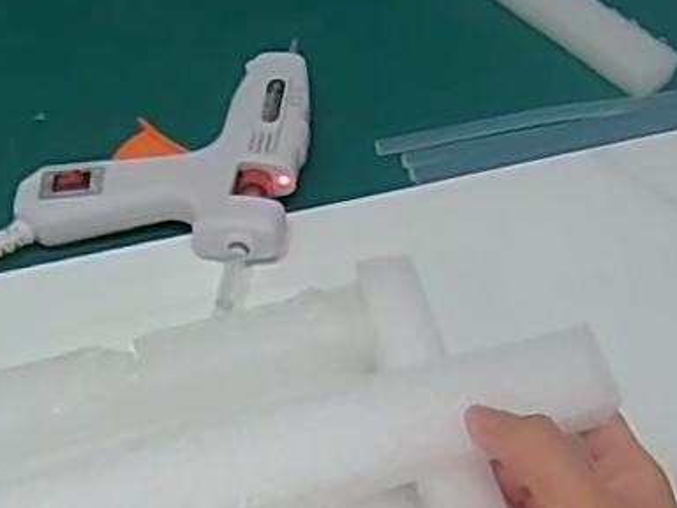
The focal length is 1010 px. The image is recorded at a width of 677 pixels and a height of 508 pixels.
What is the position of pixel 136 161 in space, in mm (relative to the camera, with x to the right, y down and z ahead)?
(-86, -40, 434)

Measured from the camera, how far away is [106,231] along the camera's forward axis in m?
0.421

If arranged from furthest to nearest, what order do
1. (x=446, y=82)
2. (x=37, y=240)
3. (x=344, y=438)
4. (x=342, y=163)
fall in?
(x=446, y=82) → (x=342, y=163) → (x=37, y=240) → (x=344, y=438)

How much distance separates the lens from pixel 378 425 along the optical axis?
0.307 meters

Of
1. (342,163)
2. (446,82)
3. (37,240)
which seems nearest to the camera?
(37,240)

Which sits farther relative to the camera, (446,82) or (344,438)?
(446,82)

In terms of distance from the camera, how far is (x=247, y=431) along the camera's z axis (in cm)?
30.0

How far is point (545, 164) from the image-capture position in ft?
1.515

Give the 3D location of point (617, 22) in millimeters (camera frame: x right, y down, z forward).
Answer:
(147, -122, 513)

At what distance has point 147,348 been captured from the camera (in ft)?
1.115

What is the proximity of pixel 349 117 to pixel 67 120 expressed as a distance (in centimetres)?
13.2

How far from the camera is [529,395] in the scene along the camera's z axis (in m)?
0.318

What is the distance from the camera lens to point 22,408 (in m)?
0.324

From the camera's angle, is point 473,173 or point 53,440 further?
point 473,173

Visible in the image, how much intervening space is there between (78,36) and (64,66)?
0.076 feet

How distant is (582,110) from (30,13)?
0.931 ft

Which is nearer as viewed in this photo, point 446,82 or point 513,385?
point 513,385

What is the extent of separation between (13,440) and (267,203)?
0.467 ft

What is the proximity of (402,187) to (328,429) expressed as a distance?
17.4cm

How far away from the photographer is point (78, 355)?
13.34 inches

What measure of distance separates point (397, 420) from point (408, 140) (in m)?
0.198

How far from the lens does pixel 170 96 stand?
484mm

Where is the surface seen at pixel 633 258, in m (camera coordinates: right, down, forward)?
(0.127, 0.002, 0.424)
